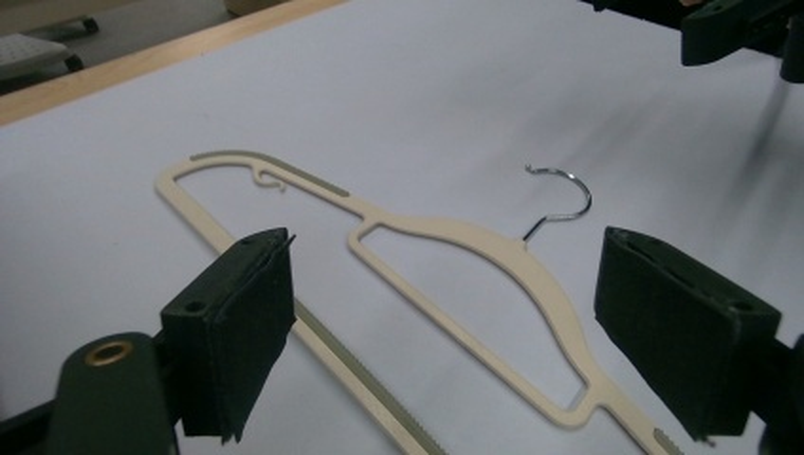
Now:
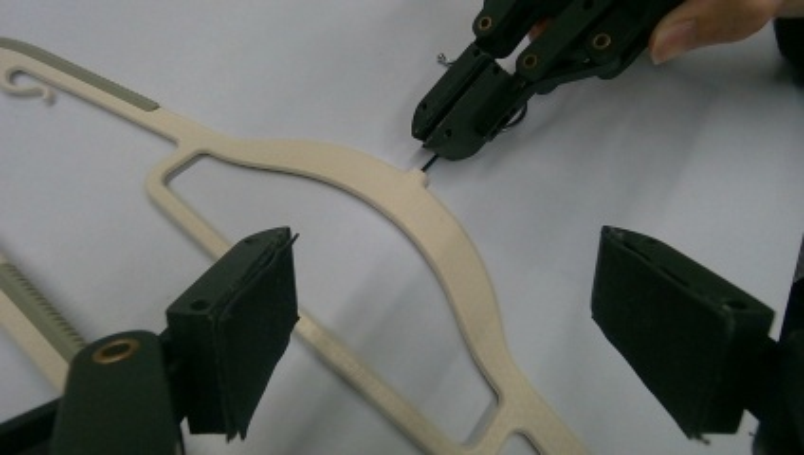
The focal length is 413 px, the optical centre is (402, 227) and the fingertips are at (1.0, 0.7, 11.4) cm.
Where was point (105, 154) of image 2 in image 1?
[319, 222]
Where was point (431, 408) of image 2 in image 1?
[542, 386]
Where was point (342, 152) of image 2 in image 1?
[469, 226]
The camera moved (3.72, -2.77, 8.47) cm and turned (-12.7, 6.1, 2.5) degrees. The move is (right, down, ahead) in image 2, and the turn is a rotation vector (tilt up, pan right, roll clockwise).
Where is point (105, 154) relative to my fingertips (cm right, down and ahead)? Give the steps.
Match in image 1: (319, 222)
Lens distortion: small
Corrected for the turn = (319, 222) rotated by (12.7, -6.1, -2.5) degrees = (267, 132)
Parallax in x = 267 - 105 = 162 px
Pixels from centre = 267 - 402 = -135 px
Depth = (focal length · move right - pixels from centre · move ahead) / parallax = (413 · 3.72 - (-135) · 8.47) / 162 = (1536.36 - (-1143.45)) / 162 = 2679.81 / 162 = 16.5 cm
Right of the camera ≈ -12.0 cm
Down from the camera ≈ -3.0 cm
Offset = (right, down, depth) - fingertips = (-12.0, -3.0, 16.5) - (1.0, 0.7, 11.4) = (-13.0, -3.7, 5.1) cm
Between the fingers? no
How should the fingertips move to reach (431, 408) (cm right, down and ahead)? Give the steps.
Match in image 1: (542, 386)
Lens distortion: small
Corrected for the turn = (542, 386) rotated by (12.7, -6.1, -2.5) degrees = (492, 280)
Parallax in y = 280 - 408 = -128 px
Pixels from centre = 280 - 227 = 53 px
Depth = (focal length · move down - pixels from centre · move ahead) / parallax = (413 · (-2.77) - 53 · 8.47) / (-128) = (-1144.01 - 448.91) / (-128) = -1592.92 / (-128) = 12.4 cm
Right of the camera = (x - centre x) · depth / focal length = (431 - 402) · 12.4 / 413 = 0.9 cm
Down from the camera = (y - centre y) · depth / focal length = (408 - 227) · 12.4 / 413 = 5.4 cm
Offset = (right, down, depth) - fingertips = (0.9, 5.4, 12.4) - (1.0, 0.7, 11.4) = (-0.1, 4.7, 1.0) cm
Between the fingers? no
